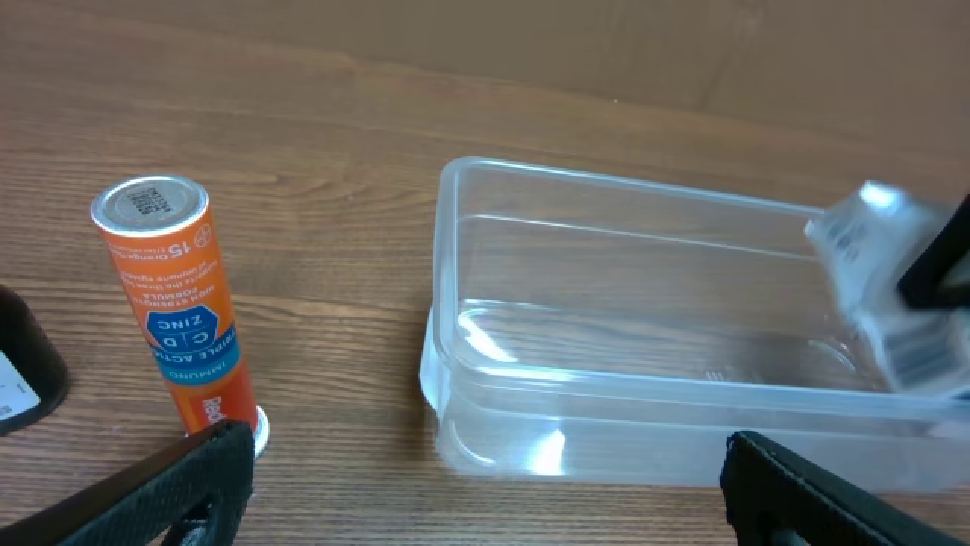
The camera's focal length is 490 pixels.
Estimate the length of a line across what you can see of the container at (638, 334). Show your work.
Real size ≈ 15.1 cm
Edge pixels: (692, 484), (706, 192)
Size in the image = √((706 − 692)² + (484 − 192)²) = 292 px
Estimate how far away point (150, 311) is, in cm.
14.3
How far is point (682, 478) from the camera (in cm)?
24.6
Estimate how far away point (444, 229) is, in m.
0.206
